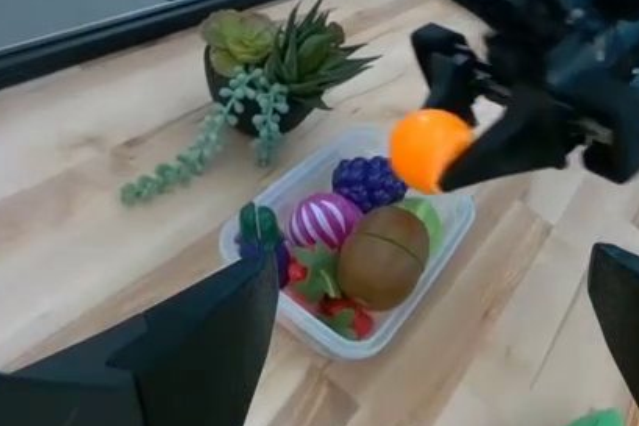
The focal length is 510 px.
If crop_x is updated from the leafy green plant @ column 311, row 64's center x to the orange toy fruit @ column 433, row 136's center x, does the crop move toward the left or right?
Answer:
right
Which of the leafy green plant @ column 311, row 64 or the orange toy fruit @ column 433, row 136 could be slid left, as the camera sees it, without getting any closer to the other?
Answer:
the leafy green plant
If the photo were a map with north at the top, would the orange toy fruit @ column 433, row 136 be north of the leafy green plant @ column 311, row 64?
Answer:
no
